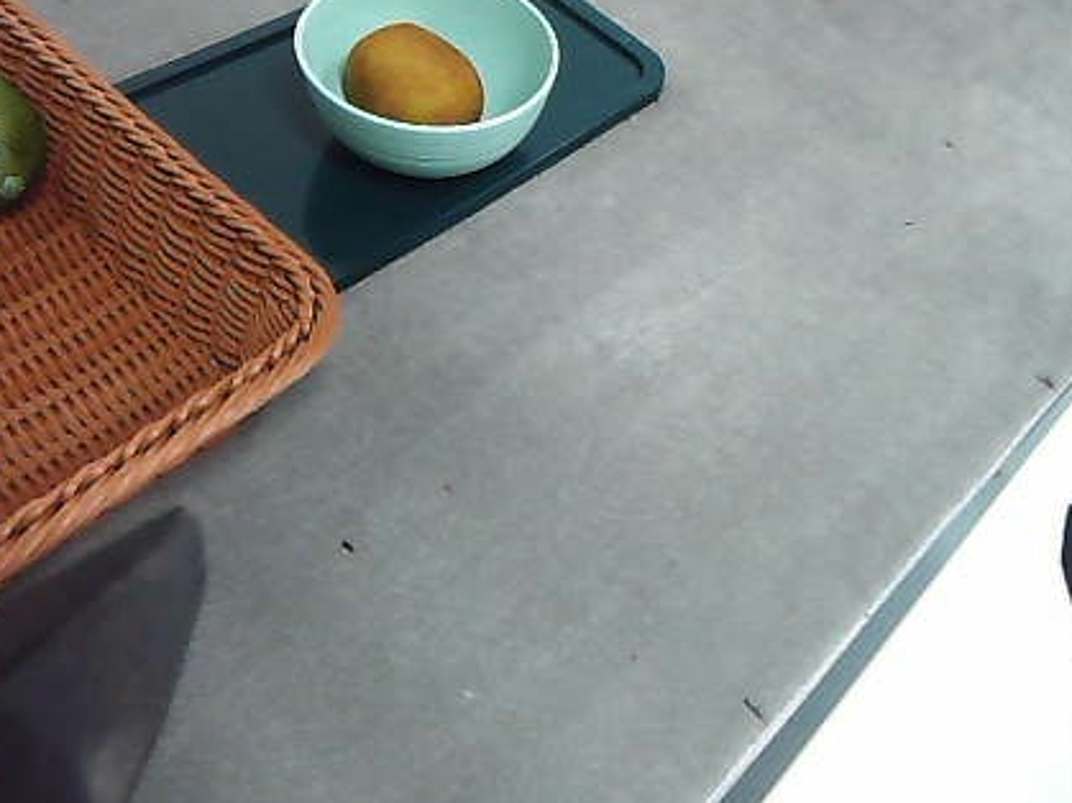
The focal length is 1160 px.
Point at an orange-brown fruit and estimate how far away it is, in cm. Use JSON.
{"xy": [410, 70], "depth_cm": 53.6}
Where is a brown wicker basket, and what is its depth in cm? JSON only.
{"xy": [60, 333], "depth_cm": 46.0}
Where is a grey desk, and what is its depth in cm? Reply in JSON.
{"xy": [825, 152], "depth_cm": 62.2}
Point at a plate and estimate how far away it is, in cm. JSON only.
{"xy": [597, 75], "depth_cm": 62.8}
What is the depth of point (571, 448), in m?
0.47
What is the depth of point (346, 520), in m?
0.44
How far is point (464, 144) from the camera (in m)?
0.53
